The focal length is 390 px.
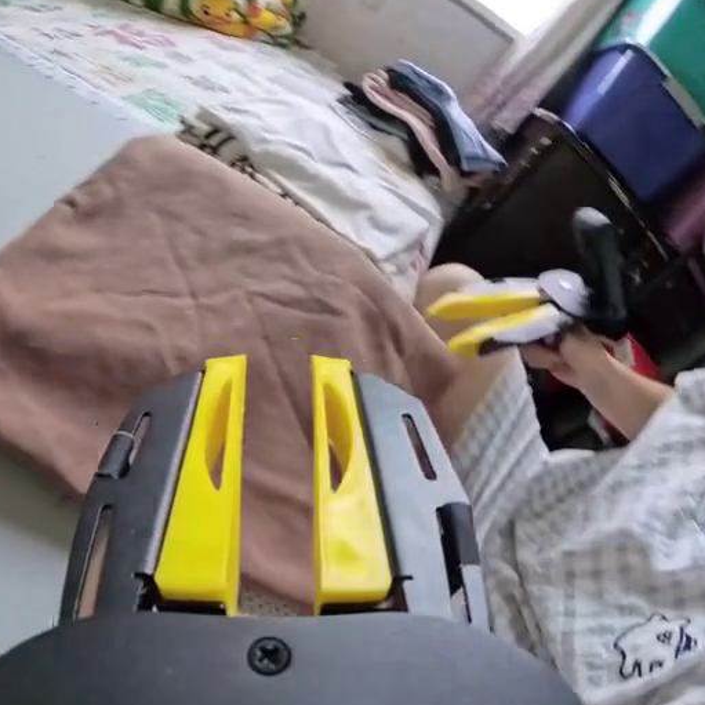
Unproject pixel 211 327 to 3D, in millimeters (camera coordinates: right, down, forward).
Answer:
(-99, -18, 260)

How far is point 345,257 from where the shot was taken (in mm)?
353

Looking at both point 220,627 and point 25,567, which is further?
point 25,567

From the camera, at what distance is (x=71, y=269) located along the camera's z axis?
217 millimetres

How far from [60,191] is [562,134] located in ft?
3.994

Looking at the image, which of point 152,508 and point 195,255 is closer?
point 152,508

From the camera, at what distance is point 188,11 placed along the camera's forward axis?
91.0 cm

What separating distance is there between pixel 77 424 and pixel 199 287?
0.131 m

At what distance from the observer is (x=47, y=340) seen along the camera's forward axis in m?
0.197

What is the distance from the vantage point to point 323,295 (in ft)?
1.062

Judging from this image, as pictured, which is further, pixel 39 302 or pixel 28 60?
pixel 28 60

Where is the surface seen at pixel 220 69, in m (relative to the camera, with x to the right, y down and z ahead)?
(-0.290, -0.689, 0.752)

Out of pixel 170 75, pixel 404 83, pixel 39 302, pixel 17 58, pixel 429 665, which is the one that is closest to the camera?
pixel 429 665

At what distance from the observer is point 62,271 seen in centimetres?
21.3

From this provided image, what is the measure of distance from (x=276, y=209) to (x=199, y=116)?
12.74 inches

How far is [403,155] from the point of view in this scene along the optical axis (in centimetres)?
98.8

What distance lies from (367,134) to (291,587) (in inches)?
41.75

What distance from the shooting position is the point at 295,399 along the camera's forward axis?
0.284 m

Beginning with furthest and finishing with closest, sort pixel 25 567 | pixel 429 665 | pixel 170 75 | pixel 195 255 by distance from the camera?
pixel 170 75, pixel 195 255, pixel 25 567, pixel 429 665

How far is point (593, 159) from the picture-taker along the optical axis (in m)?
0.959

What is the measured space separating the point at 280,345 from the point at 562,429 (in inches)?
41.39

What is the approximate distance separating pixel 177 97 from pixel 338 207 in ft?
1.244

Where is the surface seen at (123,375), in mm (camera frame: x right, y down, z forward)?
(-145, 15, 217)
